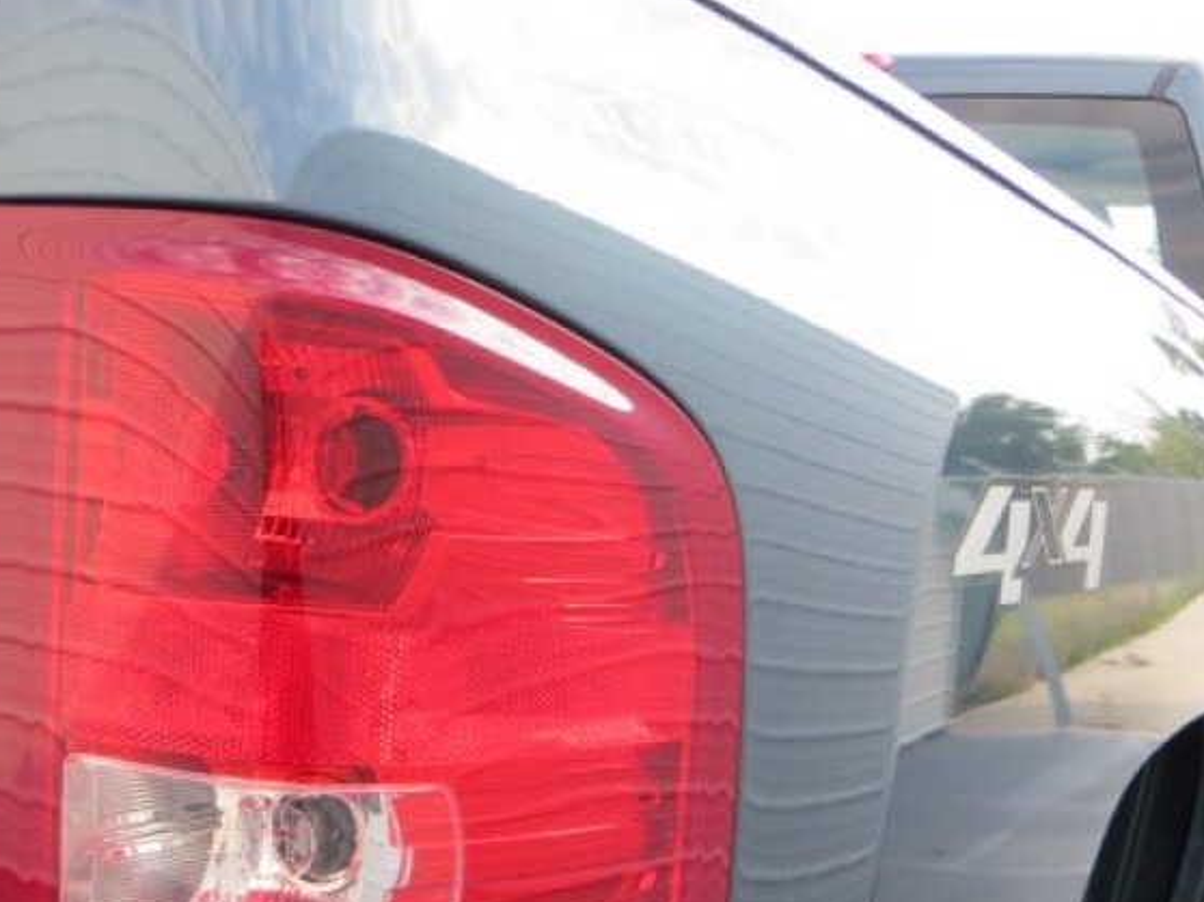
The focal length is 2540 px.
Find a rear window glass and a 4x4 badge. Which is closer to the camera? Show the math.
Rear window glass: at (1116, 171), depth ≈ 486.6 cm
4x4 badge: at (1034, 534), depth ≈ 260.1 cm
Depths: 260.1 < 486.6
Closer to the camera: 4x4 badge
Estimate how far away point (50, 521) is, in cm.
191.2
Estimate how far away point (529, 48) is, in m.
1.995
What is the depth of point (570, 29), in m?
2.037
